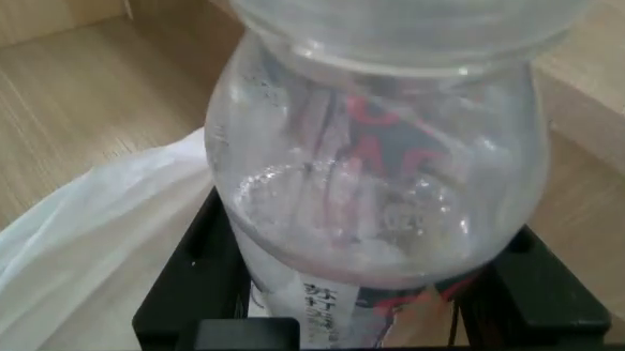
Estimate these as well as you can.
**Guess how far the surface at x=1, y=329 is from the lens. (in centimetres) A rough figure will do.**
25 cm

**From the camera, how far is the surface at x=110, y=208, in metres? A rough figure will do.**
0.29 m

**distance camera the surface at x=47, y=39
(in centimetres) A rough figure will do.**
47 cm

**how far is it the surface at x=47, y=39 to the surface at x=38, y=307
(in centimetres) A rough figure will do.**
39 cm

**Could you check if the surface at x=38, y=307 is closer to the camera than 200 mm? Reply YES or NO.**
NO

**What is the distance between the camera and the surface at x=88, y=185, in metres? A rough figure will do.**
0.27 m

